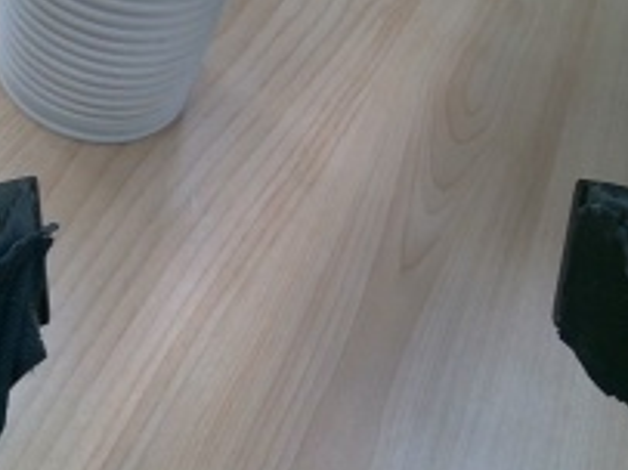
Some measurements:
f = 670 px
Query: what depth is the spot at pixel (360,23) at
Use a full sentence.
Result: The spot at pixel (360,23) lies at roughly 31.7 centimetres from the camera.
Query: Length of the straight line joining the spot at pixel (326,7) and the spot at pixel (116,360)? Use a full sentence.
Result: The distance separating the spot at pixel (326,7) and the spot at pixel (116,360) is roughly 19.5 centimetres.
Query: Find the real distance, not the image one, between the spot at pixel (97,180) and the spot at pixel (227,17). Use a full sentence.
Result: The Euclidean distance from the spot at pixel (97,180) to the spot at pixel (227,17) measures 10.5 centimetres.
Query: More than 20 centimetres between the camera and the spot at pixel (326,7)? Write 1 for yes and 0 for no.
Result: 1
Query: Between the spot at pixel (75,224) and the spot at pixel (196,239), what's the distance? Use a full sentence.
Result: From the spot at pixel (75,224) to the spot at pixel (196,239) it is 4.1 centimetres.
